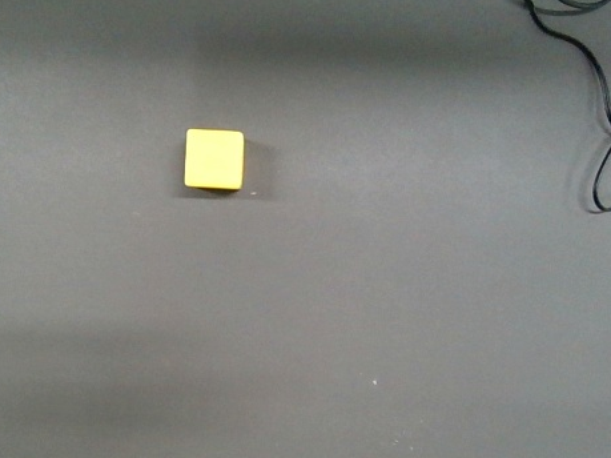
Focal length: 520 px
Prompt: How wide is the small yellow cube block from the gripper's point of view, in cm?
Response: 5

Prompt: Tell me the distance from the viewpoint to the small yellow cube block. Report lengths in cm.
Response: 46

